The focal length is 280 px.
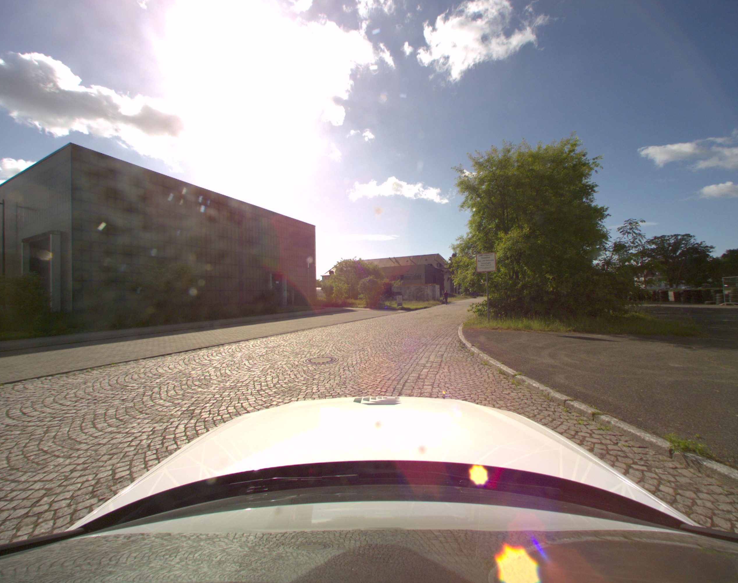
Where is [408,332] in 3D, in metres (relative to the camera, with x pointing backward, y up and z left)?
(-10.43, -1.51, -1.48)

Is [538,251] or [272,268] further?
[272,268]

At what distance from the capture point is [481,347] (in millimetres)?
7027

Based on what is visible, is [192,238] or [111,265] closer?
[111,265]

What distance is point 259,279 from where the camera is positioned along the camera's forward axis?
28.7m

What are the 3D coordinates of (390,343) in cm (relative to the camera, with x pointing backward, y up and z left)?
(-830, -151, -64)

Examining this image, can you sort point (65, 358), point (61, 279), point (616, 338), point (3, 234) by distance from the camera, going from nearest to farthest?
point (65, 358) < point (616, 338) < point (61, 279) < point (3, 234)

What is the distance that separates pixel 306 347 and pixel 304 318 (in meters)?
9.38

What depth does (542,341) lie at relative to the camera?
7591 mm

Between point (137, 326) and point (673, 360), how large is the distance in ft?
61.7

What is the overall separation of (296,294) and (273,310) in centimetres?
1283

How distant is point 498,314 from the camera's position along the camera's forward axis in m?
13.3

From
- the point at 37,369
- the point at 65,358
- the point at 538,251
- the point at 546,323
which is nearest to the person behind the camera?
the point at 37,369

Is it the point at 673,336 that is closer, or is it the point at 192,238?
the point at 673,336

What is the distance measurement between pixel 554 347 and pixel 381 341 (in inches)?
176

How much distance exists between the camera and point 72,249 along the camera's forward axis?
651 inches

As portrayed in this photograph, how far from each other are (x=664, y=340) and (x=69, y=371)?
13836 mm

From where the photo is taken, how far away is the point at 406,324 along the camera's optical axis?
13241 mm

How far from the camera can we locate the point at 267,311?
20.3 meters

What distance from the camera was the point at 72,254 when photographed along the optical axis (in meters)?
16.6

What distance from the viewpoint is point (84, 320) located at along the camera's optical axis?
1252cm

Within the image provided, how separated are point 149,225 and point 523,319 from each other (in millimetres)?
24128

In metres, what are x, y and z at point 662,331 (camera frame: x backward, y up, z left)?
(-8.56, -1.21, -9.08)
